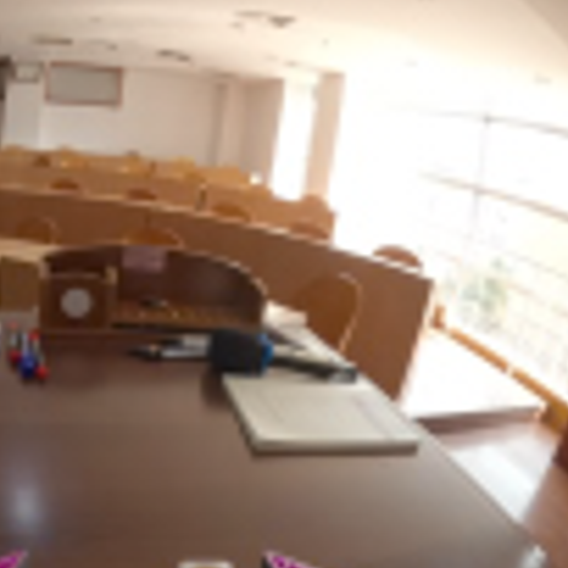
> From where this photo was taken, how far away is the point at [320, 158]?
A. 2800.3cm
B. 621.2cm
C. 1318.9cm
B. 621.2cm
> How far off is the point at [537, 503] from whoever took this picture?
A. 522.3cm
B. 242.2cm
B. 242.2cm
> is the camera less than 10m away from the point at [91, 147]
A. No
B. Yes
B. Yes
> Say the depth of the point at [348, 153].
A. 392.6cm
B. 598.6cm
B. 598.6cm
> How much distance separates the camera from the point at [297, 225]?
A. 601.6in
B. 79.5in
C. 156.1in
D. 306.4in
C. 156.1in
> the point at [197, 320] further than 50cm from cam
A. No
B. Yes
B. Yes
